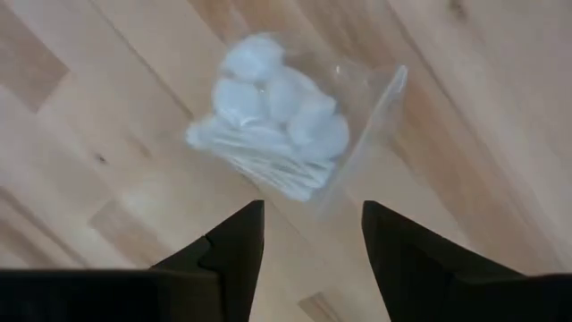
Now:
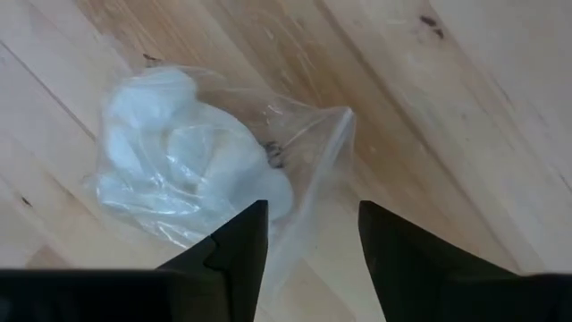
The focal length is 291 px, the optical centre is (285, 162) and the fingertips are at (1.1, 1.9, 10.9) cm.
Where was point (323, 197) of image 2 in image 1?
[373, 140]
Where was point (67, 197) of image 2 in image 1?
[142, 155]
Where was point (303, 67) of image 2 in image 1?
[359, 38]
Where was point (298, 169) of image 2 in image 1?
[356, 116]
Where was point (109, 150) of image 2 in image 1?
[216, 98]
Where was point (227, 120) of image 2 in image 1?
[303, 79]
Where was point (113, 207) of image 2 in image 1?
[205, 150]
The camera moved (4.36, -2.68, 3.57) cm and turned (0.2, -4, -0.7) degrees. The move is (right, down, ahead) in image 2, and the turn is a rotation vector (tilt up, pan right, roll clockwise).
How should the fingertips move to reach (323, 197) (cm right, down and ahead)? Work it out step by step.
Match in image 1: (373, 140)
Lens distortion: small
Corrected for the turn = (373, 140) rotated by (-0.2, 4, 0.7) degrees = (396, 142)
Shift in x = 396 - 323 = 73 px
Pixels from centre = 396 - 285 = 111 px
Depth = (focal length * move right - pixels from centre * move ahead) / shift = (291 * 4.36 - 111 * 3.57) / 73 = (1268.76 - 396.27) / 73 = 872.49 / 73 = 12.0 cm
Right of the camera = (x - centre x) * depth / focal length = (323 - 285) * 12.0 / 291 = 1.6 cm
Down from the camera = (y - centre y) * depth / focal length = (197 - 162) * 12.0 / 291 = 1.4 cm
Offset = (right, down, depth) - fingertips = (1.6, 1.4, 12.0) - (1.1, 1.9, 10.9) = (0.5, -0.5, 1.1) cm
If I closed now, would that point be between the fingertips? maybe
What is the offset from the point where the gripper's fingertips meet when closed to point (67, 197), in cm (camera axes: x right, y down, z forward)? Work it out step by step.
Match in image 1: (142, 155)
Lens distortion: small
Corrected for the turn = (142, 155) rotated by (-0.2, 4, 0.7) degrees = (167, 155)
Shift in x = 167 - 67 = 100 px
Pixels from centre = 167 - 285 = -118 px
Depth = (focal length * move right - pixels from centre * move ahead) / shift = (291 * 4.36 - (-118) * 3.57) / 100 = (1268.76 - (-421.26)) / 100 = 1690.02 / 100 = 16.9 cm
Right of the camera = (x - centre x) * depth / focal length = (67 - 285) * 16.9 / 291 = -12.7 cm
Down from the camera = (y - centre y) * depth / focal length = (197 - 162) * 16.9 / 291 = 2.0 cm
Offset = (right, down, depth) - fingertips = (-12.7, 2.0, 16.9) - (1.1, 1.9, 10.9) = (-13.8, 0.1, 6.0) cm
If I closed now, would that point be between the fingertips? no
